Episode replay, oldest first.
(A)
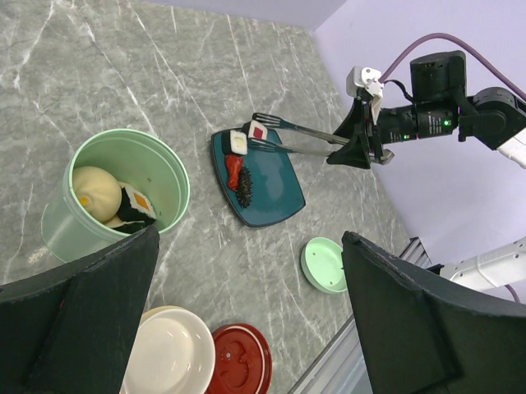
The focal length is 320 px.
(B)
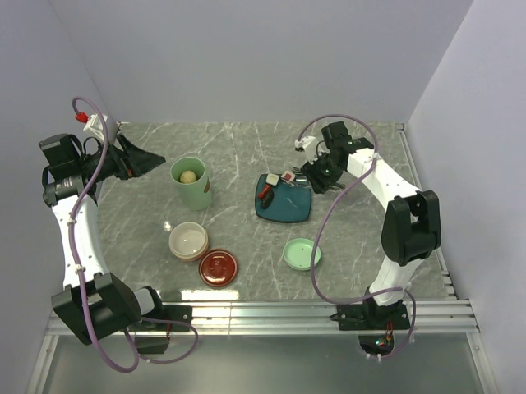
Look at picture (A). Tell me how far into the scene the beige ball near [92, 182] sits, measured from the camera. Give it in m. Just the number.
0.308
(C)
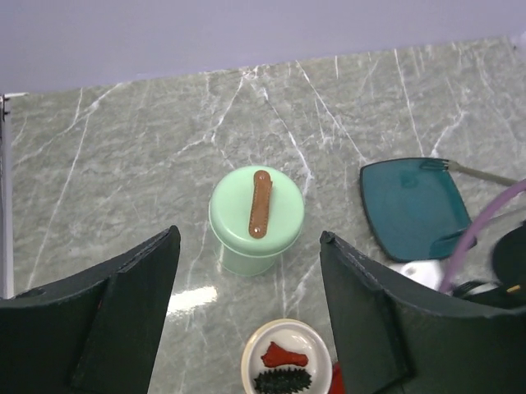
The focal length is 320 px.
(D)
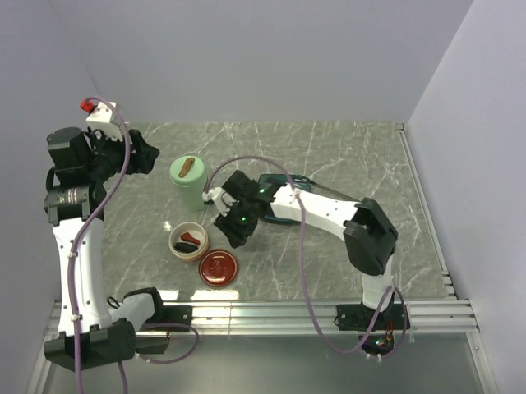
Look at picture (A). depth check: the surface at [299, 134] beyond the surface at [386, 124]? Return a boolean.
true
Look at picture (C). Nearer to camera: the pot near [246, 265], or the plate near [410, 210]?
pot
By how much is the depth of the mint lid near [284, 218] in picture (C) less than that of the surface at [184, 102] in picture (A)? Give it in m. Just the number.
0.198
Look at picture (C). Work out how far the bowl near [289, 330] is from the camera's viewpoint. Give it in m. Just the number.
0.436
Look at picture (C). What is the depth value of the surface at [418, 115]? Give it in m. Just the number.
0.656
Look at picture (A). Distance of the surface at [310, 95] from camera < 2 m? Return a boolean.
true
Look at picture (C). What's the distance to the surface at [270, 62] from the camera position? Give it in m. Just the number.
0.657
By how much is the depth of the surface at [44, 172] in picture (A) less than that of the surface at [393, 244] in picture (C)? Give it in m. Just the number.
0.135
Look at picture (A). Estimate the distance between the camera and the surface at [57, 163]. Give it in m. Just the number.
0.393
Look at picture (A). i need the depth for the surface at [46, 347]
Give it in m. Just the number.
0.075
